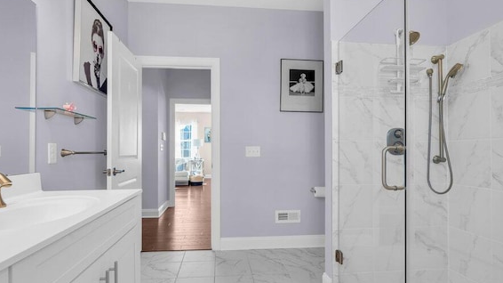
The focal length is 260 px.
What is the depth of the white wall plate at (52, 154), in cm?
153.8
